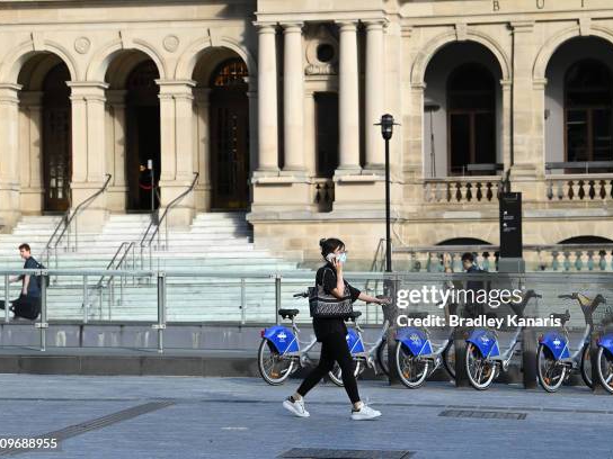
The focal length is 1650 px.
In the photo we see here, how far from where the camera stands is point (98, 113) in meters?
43.2

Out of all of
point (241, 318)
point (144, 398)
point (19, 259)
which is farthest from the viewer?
point (19, 259)

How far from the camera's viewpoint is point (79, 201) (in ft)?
141

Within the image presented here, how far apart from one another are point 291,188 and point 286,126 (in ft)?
5.07

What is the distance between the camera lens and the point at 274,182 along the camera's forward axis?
41165 millimetres

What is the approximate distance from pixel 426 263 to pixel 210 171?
801 centimetres

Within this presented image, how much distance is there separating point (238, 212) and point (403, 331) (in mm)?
22527

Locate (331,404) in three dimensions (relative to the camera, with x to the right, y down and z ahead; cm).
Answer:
(29, 203, 1909)

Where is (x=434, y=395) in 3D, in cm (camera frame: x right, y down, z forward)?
(157, 205, 2031)

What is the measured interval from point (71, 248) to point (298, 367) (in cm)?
2037

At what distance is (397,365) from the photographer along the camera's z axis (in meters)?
21.2

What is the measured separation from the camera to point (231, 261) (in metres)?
39.8

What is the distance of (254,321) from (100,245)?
58.9 feet

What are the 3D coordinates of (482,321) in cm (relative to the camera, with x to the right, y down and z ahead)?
(230, 120, 2154)

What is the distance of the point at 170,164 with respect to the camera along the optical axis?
4313 cm

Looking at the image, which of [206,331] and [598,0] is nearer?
[206,331]

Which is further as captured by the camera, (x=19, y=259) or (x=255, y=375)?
(x=19, y=259)

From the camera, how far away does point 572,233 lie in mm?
40693

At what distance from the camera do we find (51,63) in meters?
45.4

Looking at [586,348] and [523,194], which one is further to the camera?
[523,194]

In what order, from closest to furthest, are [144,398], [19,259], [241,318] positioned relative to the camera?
1. [144,398]
2. [241,318]
3. [19,259]

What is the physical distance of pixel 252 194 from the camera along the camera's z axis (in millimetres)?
41826

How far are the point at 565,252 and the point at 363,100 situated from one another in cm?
660
